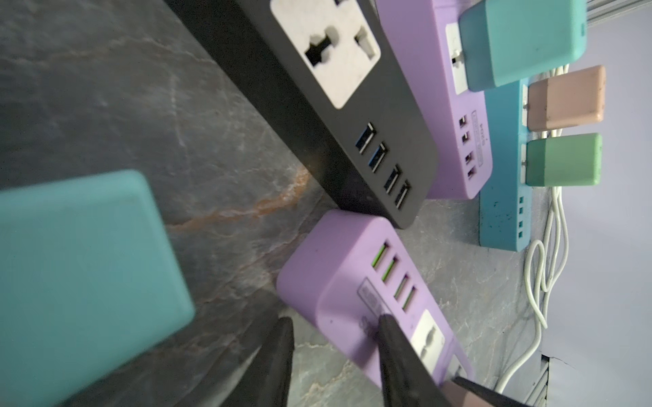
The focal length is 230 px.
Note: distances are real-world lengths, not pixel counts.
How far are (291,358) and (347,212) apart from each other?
2.38 inches

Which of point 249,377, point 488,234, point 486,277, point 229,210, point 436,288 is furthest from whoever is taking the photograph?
point 486,277

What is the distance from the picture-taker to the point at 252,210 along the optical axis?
0.093m

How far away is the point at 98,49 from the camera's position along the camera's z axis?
6.5cm

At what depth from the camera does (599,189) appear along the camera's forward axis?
47.9 centimetres

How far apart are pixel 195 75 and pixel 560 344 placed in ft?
2.546

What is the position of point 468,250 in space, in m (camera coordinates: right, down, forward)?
(0.133, 0.046, 0.222)

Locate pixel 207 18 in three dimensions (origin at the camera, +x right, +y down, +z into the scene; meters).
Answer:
(-0.037, -0.051, 0.069)

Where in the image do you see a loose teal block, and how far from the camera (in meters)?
(81, 274), 0.046 meters

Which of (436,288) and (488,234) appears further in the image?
(488,234)

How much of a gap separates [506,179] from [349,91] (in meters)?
0.205

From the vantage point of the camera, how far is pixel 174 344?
79mm

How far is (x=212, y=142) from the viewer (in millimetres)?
83

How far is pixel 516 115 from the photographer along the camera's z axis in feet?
0.670

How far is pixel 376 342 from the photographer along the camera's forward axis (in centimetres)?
9.5

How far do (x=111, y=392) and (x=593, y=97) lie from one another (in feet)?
1.071

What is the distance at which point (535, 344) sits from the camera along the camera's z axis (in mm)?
335

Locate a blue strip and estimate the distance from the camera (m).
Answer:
(501, 204), 0.218 m

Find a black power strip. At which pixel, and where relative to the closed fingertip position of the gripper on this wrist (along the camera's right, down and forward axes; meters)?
(352, 123), offset (0.009, -0.077, -0.011)

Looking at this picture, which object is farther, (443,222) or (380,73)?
(443,222)
